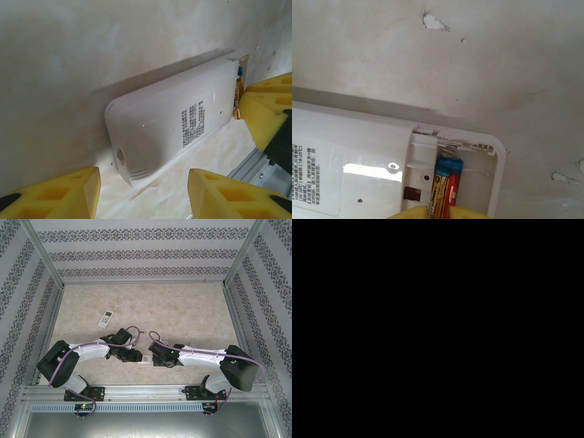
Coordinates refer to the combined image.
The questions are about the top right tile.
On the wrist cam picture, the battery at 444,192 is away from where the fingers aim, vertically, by 1.0 cm up.
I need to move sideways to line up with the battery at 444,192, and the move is 0.2 cm to the right.
